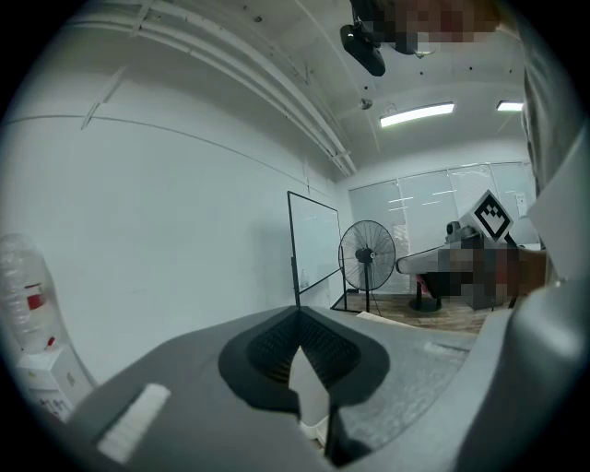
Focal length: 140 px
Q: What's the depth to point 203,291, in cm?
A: about 78.7 cm
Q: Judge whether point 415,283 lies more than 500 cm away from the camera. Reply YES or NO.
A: NO
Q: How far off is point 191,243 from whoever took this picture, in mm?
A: about 770 mm
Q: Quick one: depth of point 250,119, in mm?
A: about 1239 mm
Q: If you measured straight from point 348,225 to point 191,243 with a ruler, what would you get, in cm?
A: about 273.9 cm
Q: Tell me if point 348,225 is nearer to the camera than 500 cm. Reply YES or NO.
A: YES
